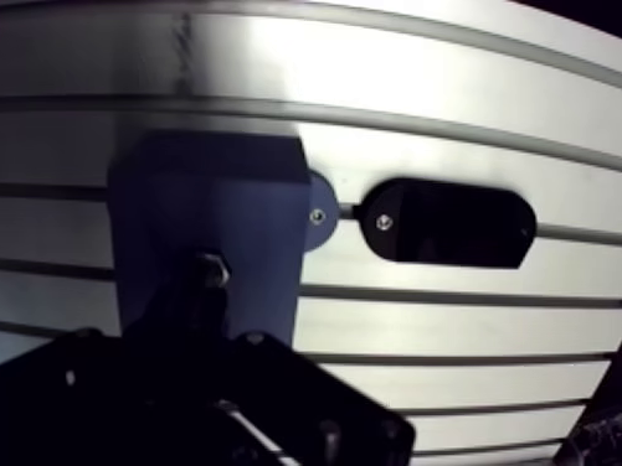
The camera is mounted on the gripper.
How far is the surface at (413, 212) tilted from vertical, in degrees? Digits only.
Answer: 71
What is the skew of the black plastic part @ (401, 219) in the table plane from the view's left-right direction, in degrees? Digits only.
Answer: 2
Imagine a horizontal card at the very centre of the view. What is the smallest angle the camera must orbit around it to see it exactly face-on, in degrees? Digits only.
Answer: 26
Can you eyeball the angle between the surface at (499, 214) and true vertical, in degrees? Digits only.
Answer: 37
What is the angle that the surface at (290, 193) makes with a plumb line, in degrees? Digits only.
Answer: 87
